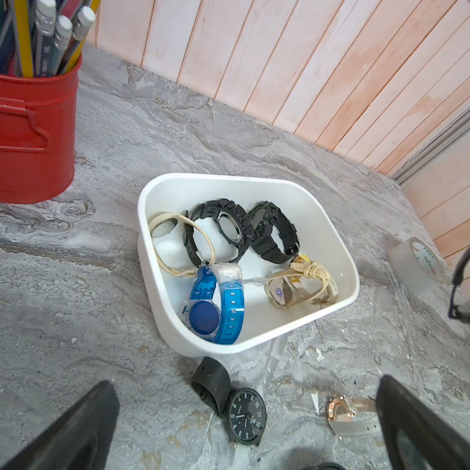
Prompt: For a vector drawn from the rose gold watch @ (346, 410) to the cream watch @ (177, 243) in image coordinates, does its horizontal component point left or right?
Response: left

Prompt: If the image were wrongly displayed as its mirror image, which way would one look from the rose gold watch @ (346, 410) to find the cream watch @ (177, 243), right or left?
Response: right

Prompt: If this image were a map with north pointing up, which of the cream watch @ (177, 243) or the rose gold watch @ (346, 410) would lie further north?
Response: the cream watch

